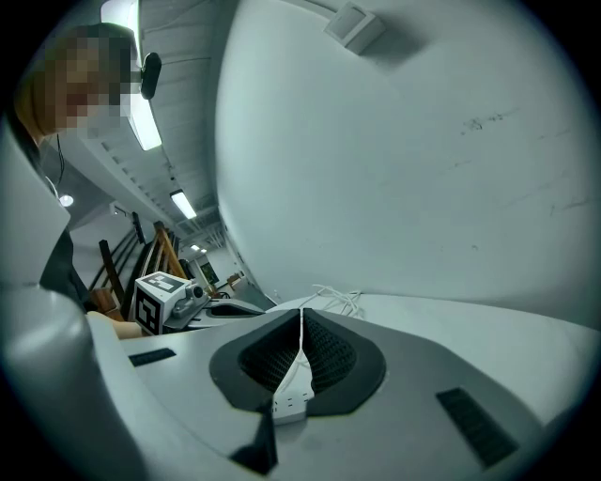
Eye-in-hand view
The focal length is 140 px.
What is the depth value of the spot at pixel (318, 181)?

approx. 398 millimeters

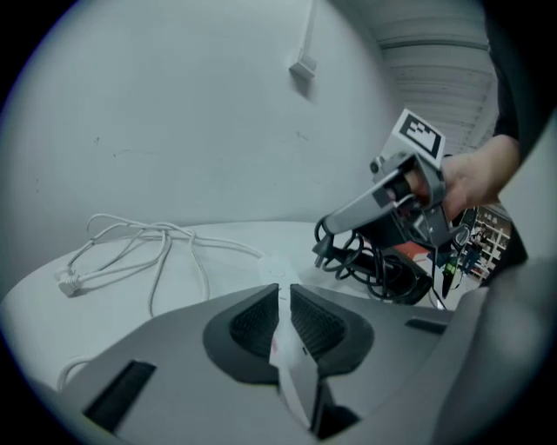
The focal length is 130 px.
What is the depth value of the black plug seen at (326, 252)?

approx. 155 millimeters

